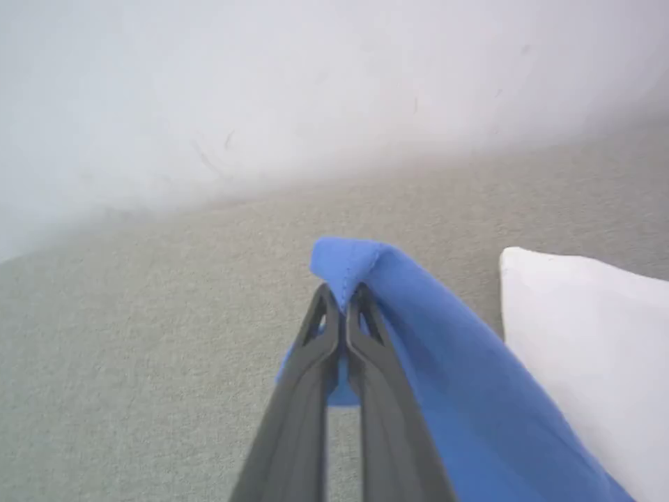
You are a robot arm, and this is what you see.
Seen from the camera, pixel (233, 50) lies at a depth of 12.6 in.
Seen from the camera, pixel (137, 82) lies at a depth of 13.4 in.
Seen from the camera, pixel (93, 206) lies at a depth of 19.3 in.
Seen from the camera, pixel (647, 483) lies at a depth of 6.7 in.
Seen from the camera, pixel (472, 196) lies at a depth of 12.3 in.
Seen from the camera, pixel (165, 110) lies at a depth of 14.6 in.
